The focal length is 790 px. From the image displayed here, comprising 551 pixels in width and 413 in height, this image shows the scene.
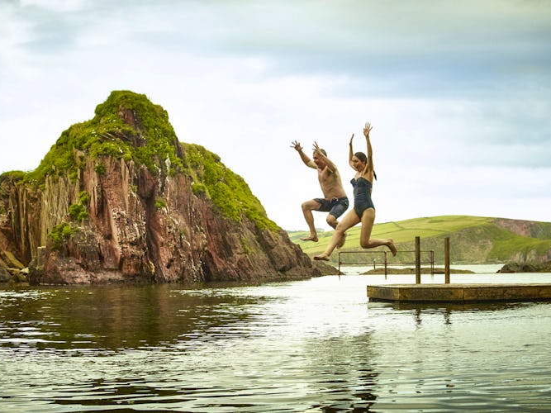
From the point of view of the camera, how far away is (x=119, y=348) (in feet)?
81.7

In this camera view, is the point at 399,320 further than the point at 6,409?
Yes

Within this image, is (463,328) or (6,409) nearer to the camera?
(6,409)

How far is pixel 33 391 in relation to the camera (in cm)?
1604

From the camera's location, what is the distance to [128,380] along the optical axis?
17.9 meters

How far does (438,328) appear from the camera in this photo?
31.7 metres

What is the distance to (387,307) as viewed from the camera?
4625 centimetres

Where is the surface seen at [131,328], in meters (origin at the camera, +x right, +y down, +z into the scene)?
(-6.15, 5.21, 33.63)

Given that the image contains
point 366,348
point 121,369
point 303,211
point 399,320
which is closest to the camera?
point 121,369

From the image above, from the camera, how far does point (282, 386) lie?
1646 cm

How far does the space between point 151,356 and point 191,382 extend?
5.65 meters

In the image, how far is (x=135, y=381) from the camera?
17719mm

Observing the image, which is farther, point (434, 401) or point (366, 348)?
point (366, 348)

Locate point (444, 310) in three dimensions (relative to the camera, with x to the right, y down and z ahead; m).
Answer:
(9.17, 5.62, 43.40)

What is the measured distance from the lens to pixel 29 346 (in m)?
25.9

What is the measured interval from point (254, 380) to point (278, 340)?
9817 millimetres

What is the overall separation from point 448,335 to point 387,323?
6408mm

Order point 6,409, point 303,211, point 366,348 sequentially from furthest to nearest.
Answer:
point 303,211 > point 366,348 > point 6,409

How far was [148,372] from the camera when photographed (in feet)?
63.2

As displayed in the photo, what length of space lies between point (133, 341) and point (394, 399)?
1461cm

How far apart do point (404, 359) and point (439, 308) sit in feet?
80.2

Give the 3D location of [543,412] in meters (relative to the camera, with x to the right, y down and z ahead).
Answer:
(4.44, 3.42, 13.34)

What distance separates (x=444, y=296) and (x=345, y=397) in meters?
34.8
